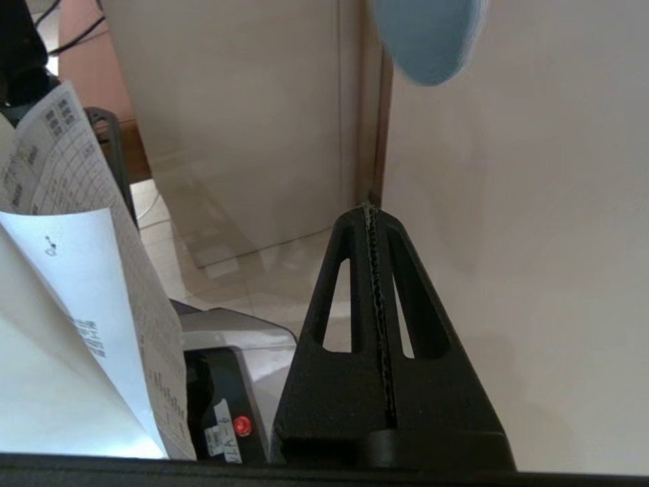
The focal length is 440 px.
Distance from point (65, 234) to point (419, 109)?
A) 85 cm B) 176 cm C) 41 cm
C)
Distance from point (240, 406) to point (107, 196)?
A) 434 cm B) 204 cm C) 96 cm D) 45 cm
D)
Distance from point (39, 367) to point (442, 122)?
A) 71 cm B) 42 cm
B)
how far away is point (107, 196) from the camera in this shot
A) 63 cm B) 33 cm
B)
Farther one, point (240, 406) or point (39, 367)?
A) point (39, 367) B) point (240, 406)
B)
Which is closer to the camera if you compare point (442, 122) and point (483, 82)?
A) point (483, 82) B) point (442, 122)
A)
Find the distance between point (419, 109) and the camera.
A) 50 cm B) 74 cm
A)
